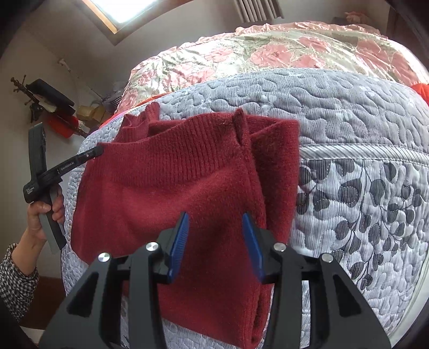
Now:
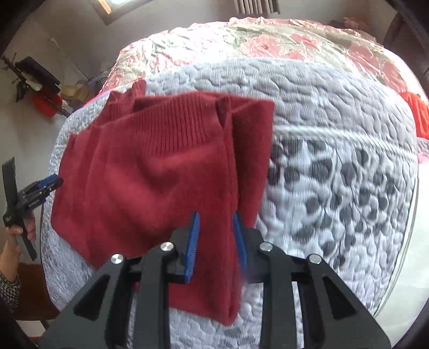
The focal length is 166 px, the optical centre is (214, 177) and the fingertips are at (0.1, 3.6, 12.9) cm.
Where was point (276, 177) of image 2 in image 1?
[304, 204]
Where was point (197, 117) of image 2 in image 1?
[215, 140]
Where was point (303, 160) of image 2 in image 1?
[332, 183]
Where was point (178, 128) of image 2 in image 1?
[196, 152]
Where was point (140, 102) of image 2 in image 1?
[154, 127]
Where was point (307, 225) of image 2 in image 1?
[336, 251]
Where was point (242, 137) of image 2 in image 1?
[267, 163]
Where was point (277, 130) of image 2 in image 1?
[302, 151]
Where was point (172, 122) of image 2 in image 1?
[190, 146]
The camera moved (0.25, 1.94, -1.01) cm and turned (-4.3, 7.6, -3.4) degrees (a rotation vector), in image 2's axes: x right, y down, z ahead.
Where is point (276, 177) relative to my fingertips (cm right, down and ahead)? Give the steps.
Same point in image 1: (304, 204)
Lens distortion: too large to triangulate
Depth by eye ≈ 16.3 cm
Right of the camera ≈ 6.3 cm
Down from the camera ≈ 0.0 cm
Offset = (right, down, depth) − fingertips = (6.3, 0.0, 16.3) − (0.1, 3.6, 12.9) = (6.2, -3.6, 3.4) cm
Would the fingertips close on that exact spot? no
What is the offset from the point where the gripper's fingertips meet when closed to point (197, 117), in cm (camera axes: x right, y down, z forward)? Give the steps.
Same point in image 1: (215, 140)
Lens distortion: too large to triangulate
Depth by eye ≈ 18.0 cm
Right of the camera ≈ -2.0 cm
Down from the camera ≈ -6.8 cm
Offset = (right, down, depth) − fingertips = (-2.0, -6.8, 18.0) − (0.1, 3.6, 12.9) = (-2.1, -10.4, 5.1) cm
Would the fingertips close on that exact spot? no
